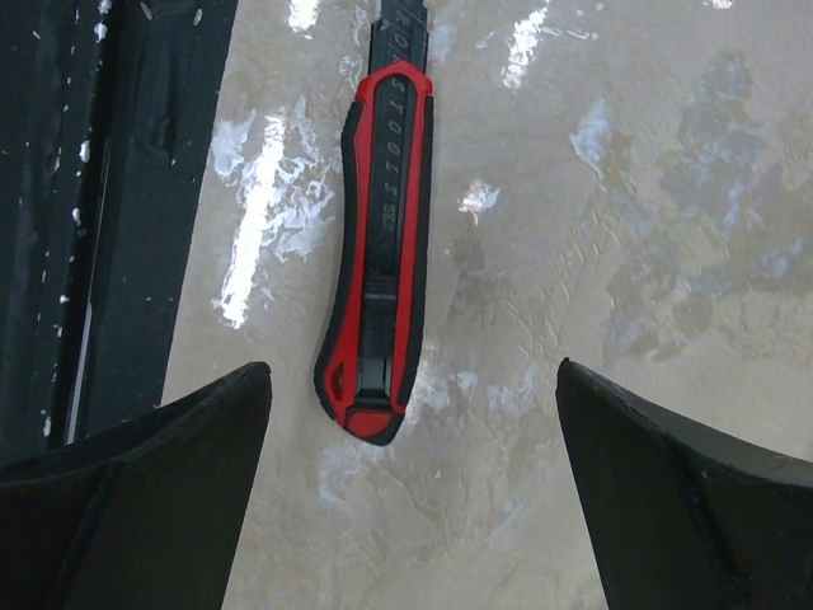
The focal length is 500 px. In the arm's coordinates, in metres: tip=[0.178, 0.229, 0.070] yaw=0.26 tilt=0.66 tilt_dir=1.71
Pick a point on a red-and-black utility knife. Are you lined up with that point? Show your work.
Red-and-black utility knife: at (369, 359)
Where the gripper would land, going straight down: (402, 334)
Offset right in the image: about -0.013 m
Offset up in the image: about -0.010 m
Image right, in the arm's axes = (cos(yaw), sin(yaw)) = (cos(0.26), sin(0.26)) = (0.966, 0.257)
Image up, in the arm's axes = (-sin(yaw), cos(yaw)) = (-0.257, 0.966)
Move = offset right * image right + offset up * image up = -0.013 * (0.966, 0.257) + (-0.010) * (-0.257, 0.966) = (-0.010, -0.013) m
New position = tip + move = (0.178, 0.229) + (-0.010, -0.013) = (0.168, 0.216) m
Length of the move = sqrt((-0.010)^2 + (-0.013)^2) = 0.016 m
Lined up (within 0.02 m)? 0.016 < 0.02, so yes
